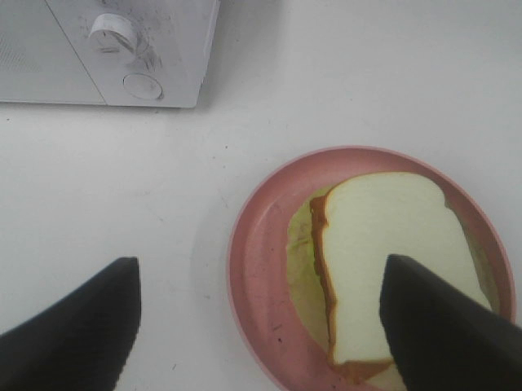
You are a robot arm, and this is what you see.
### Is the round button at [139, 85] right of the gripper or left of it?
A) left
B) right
A

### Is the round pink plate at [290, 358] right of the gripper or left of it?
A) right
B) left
A

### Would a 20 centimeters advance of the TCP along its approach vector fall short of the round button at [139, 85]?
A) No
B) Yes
B

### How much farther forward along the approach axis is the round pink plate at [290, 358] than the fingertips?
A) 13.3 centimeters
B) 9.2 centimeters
A

